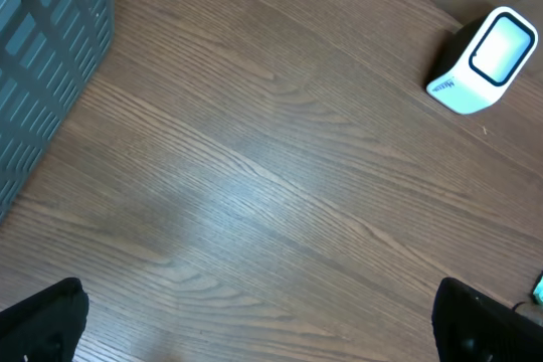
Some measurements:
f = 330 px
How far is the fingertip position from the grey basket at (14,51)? About 201 millimetres straight-line.
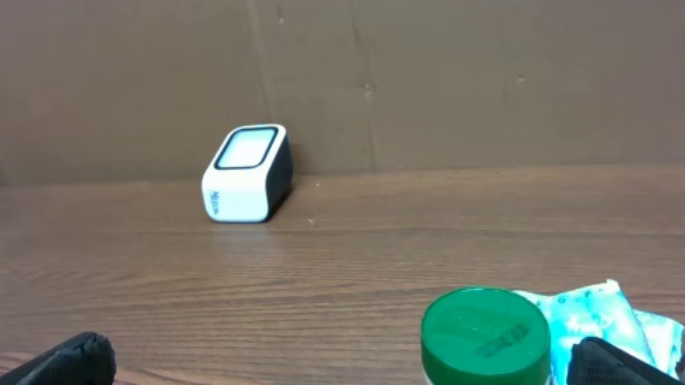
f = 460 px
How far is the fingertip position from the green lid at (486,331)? About 160 millimetres straight-line.
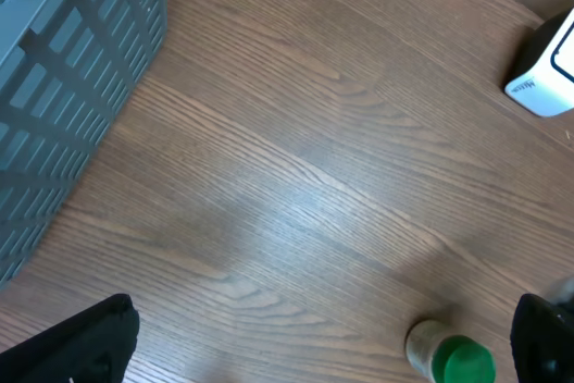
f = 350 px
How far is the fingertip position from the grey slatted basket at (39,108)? About 208 millimetres straight-line.
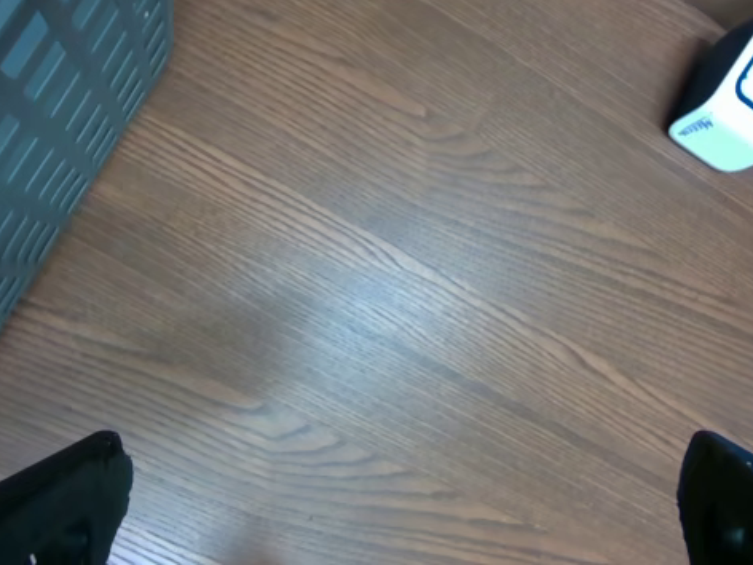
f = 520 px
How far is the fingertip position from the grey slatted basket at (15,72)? About 201 millimetres straight-line.
